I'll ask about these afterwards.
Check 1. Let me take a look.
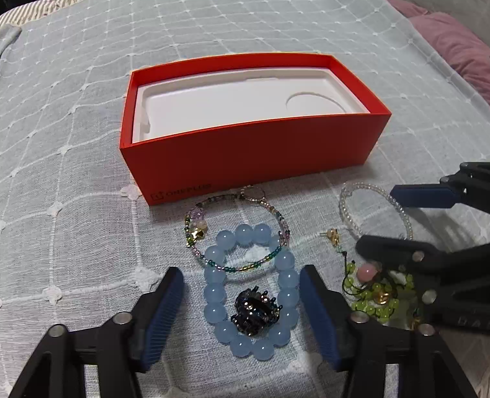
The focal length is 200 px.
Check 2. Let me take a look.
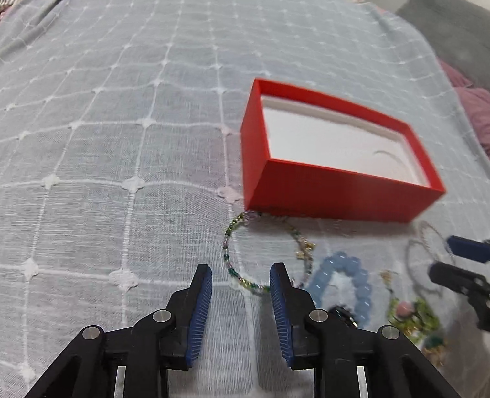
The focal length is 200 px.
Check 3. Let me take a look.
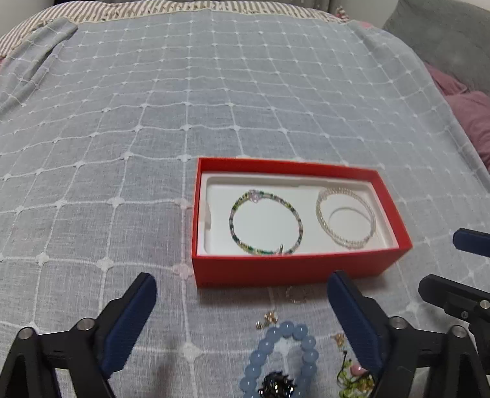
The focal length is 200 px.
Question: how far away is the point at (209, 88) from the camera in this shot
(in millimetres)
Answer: Somewhere near 419mm.

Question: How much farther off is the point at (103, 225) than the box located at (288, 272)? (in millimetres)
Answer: Close to 34mm.

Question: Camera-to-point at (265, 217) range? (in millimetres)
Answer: Around 191mm.

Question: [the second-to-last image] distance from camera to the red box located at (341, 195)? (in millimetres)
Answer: The depth is 156mm.

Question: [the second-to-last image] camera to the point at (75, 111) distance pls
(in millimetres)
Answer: Estimated at 190mm.

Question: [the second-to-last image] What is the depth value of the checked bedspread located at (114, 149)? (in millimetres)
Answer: Approximately 172mm.

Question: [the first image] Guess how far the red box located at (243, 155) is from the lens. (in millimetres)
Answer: It's roughly 141mm from the lens.

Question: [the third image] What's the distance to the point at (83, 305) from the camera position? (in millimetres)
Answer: 146mm from the camera.

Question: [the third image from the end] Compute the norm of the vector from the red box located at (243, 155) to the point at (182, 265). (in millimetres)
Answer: About 74mm, straight-line.

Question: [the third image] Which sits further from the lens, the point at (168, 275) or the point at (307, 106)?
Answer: The point at (307, 106) is the farther one.

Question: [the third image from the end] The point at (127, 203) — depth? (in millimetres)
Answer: Approximately 152mm.

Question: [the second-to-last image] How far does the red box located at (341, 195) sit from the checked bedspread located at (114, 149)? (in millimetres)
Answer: 180mm

